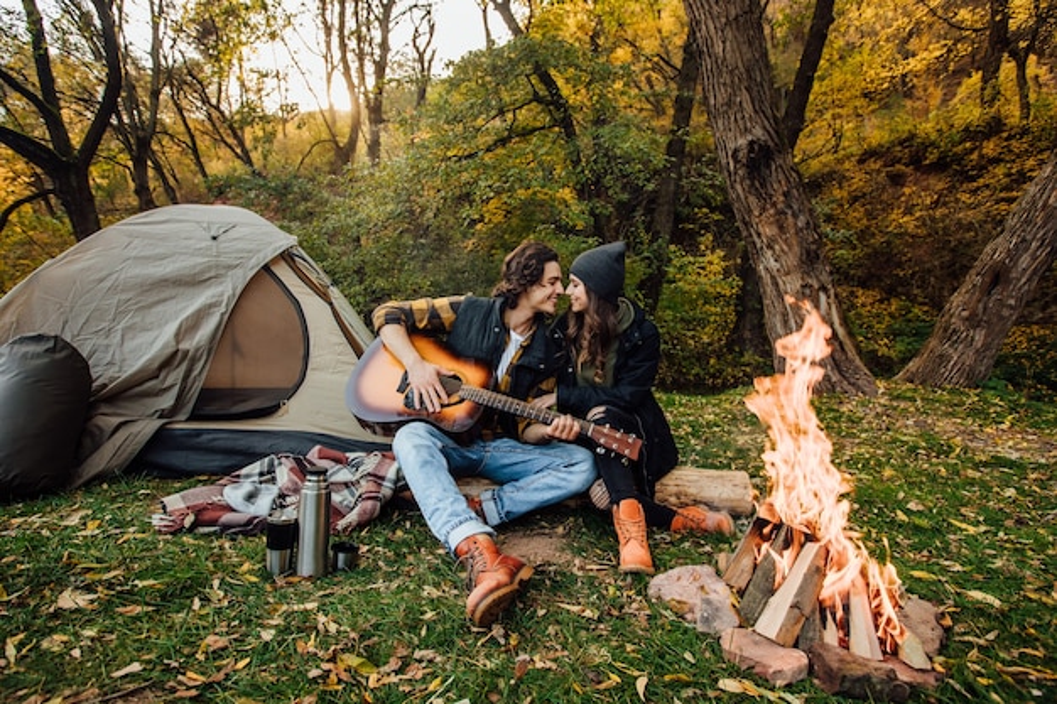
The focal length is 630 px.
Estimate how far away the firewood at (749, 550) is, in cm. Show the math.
Opposite edges: (765, 518), (730, 587)
Actual span: about 30.5 cm
Apparent span = sqrt((765 - 730)^2 + (587 - 518)^2) = 77 px
Distance = focal length * actual span / apparent span = 630 * 30.5 / 77 = 249.5 cm
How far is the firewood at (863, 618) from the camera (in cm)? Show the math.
Opposite edges: (857, 577), (877, 661)
Actual span: about 28.6 cm
Apparent span = sqrt((877 - 857)^2 + (661 - 577)^2) = 86 px
Distance = focal length * actual span / apparent span = 630 * 28.6 / 86 = 209.5 cm
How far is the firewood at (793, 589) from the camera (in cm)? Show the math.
Opposite edges: (824, 546), (768, 639)
Actual span: about 36.5 cm
Apparent span = sqrt((824 - 768)^2 + (639 - 546)^2) = 109 px
Distance = focal length * actual span / apparent span = 630 * 36.5 / 109 = 211.0 cm
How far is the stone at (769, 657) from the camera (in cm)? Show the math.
Opposite edges: (719, 639), (808, 675)
Actual span: about 31.1 cm
Apparent span = sqrt((808 - 719)^2 + (675 - 639)^2) = 96 px
Distance = focal length * actual span / apparent span = 630 * 31.1 / 96 = 204.1 cm
